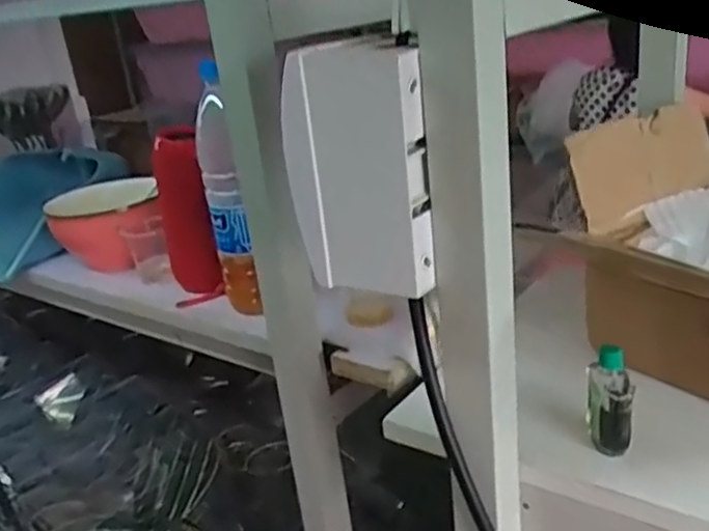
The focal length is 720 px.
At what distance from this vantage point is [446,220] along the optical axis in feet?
1.224

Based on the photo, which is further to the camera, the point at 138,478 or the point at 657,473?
the point at 138,478

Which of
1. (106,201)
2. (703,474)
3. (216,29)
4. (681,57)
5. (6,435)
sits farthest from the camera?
(106,201)

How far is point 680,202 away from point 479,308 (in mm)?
271

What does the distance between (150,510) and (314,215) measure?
1.523 ft

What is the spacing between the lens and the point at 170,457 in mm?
746

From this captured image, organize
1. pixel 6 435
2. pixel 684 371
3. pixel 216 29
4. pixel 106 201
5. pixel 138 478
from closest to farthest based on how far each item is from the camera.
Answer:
pixel 684 371, pixel 216 29, pixel 138 478, pixel 6 435, pixel 106 201

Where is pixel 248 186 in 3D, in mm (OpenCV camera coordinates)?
(-81, -61, 551)

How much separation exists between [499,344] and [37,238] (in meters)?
0.756

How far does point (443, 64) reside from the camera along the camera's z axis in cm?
34.7

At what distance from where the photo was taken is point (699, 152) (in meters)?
0.583

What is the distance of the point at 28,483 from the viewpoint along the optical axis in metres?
0.744

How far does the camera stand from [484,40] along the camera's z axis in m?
0.335

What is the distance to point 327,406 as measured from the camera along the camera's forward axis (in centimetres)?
61.0

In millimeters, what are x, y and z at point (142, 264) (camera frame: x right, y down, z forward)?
(-237, -1, 809)

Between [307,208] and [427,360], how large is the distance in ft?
0.356

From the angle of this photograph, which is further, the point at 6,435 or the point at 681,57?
the point at 6,435

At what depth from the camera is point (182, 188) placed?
0.755m

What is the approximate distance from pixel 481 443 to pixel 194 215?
18.65 inches

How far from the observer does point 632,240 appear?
545 millimetres

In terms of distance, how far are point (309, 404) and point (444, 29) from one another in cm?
35.9

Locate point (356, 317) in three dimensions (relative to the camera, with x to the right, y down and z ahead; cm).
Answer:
(0.2, 4.7, 65.0)

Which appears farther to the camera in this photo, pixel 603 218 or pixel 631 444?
pixel 603 218
